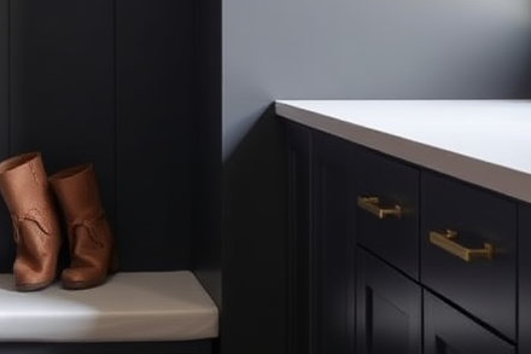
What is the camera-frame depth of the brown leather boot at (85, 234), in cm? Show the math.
Opposite edges: (76, 167), (89, 288)
Actual size across the line of sight ≈ 29.5 cm
Size in the image = sqrt((89 - 76)^2 + (288 - 167)^2) = 122 px
Focal length ≈ 1330 px
Distance = focal length * actual size / size in the image = 1330 * 29.5 / 122 = 321.6 cm
